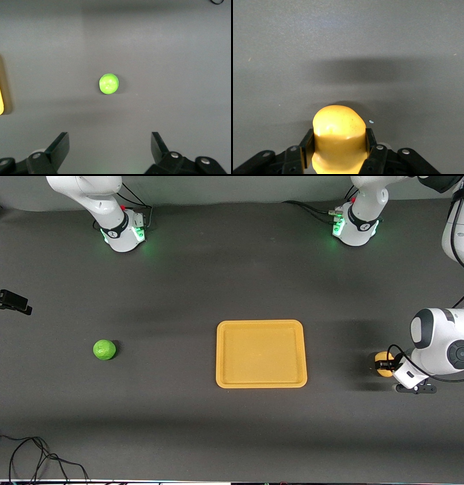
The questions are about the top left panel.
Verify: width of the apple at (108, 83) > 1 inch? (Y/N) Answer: Y
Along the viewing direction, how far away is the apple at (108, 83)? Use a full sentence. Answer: Seen from the camera, the apple at (108, 83) lies at a depth of 51.1 centimeters.
